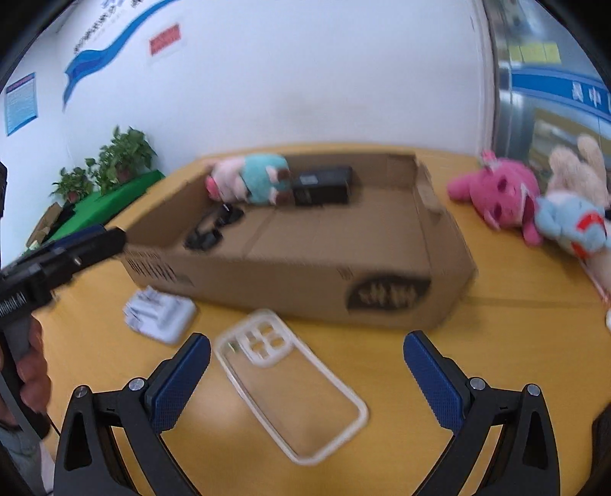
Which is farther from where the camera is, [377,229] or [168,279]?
[377,229]

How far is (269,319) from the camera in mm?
241

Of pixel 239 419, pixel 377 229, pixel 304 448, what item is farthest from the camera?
pixel 377 229

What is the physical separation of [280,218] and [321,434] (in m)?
0.33

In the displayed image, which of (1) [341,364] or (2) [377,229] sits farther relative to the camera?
(2) [377,229]

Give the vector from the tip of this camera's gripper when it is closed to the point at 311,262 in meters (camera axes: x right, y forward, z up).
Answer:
(0.003, 0.046, 0.038)

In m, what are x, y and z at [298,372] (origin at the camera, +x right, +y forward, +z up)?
(-0.007, 0.196, -0.098)

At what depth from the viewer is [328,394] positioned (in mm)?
177

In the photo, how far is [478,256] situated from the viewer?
27.7cm

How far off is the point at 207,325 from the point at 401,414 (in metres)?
0.22

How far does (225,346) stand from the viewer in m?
0.22

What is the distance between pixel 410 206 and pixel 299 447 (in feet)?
1.30

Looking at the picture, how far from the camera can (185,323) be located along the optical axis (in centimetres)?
24.1

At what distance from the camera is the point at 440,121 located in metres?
0.68

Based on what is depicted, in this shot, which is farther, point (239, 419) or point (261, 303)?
point (261, 303)

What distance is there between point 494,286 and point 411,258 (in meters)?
0.12

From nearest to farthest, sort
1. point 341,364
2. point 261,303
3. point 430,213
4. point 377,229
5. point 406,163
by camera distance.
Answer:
point 341,364 < point 261,303 < point 430,213 < point 377,229 < point 406,163

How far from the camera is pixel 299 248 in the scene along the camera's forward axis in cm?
32.5

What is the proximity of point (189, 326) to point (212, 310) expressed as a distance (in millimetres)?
34

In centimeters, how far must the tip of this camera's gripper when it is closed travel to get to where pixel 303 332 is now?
10.5

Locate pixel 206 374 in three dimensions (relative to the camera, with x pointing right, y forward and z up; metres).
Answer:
(-0.098, 0.199, -0.109)

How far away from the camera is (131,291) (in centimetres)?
30.6

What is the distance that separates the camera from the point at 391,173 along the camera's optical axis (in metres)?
0.43

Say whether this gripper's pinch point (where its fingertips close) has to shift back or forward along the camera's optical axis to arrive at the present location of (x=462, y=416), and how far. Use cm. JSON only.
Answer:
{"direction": "back", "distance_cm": 7.8}

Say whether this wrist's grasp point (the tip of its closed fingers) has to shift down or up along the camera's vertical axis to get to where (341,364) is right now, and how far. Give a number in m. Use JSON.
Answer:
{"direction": "down", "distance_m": 0.054}

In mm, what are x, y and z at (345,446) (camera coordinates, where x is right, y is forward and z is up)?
(30, 139, -141)

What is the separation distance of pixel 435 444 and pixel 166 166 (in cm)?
152.8
